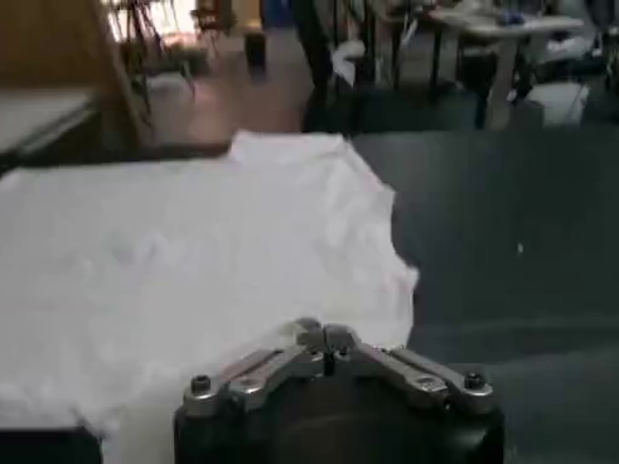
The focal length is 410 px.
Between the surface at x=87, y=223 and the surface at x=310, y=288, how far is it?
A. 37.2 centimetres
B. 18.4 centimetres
A.
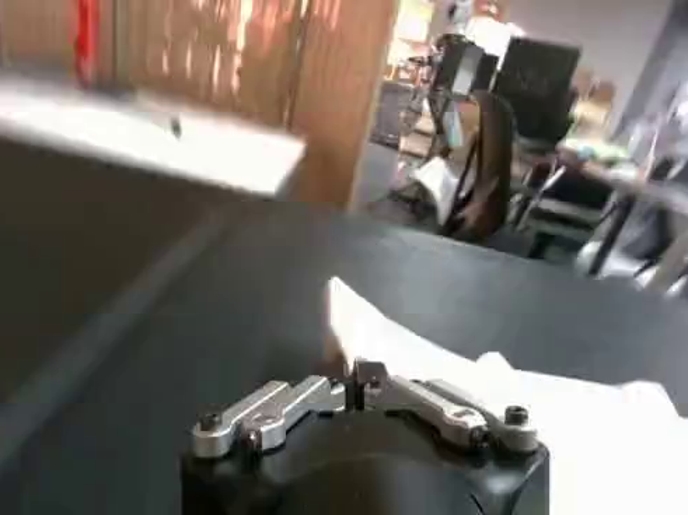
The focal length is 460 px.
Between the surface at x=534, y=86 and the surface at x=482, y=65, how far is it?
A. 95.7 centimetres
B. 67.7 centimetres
A.
